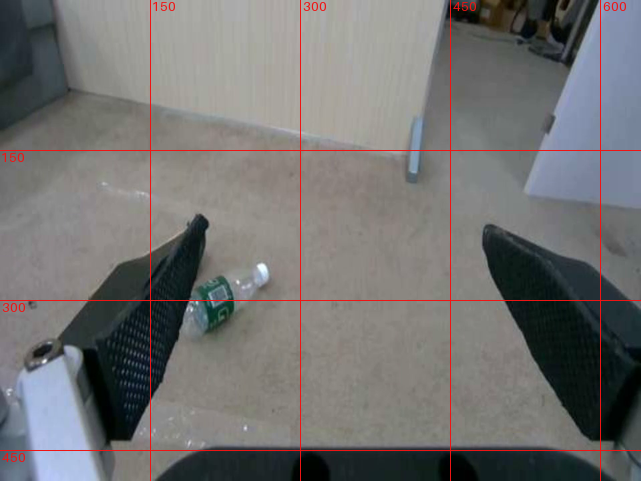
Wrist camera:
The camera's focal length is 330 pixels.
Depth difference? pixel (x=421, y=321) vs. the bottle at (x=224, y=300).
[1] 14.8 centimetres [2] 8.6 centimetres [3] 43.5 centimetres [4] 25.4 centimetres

[2]

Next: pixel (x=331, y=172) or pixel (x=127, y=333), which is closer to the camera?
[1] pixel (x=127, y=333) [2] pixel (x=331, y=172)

[1]

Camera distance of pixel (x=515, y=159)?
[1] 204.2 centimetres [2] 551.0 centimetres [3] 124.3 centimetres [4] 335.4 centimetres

[3]

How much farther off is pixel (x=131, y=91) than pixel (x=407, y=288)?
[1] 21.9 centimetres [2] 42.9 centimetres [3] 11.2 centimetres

[2]

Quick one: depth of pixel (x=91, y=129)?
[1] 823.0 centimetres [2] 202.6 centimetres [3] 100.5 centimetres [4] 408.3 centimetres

[3]

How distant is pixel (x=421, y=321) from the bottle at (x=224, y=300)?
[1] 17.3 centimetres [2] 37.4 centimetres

[2]

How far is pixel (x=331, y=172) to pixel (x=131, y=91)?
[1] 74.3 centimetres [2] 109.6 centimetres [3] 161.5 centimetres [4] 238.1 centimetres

[1]

